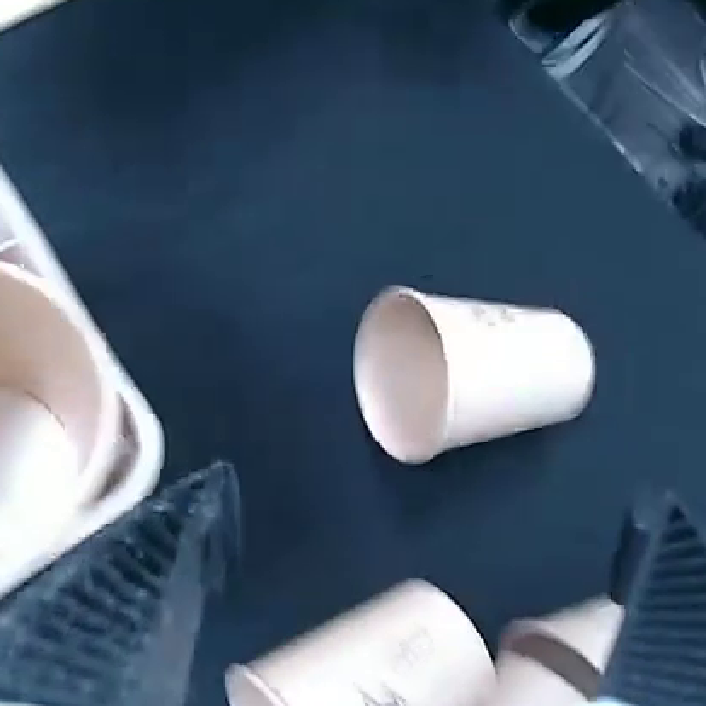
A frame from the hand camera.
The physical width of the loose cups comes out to 64 millimeters.
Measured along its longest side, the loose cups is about 111 millimeters.
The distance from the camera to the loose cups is 322 millimeters.
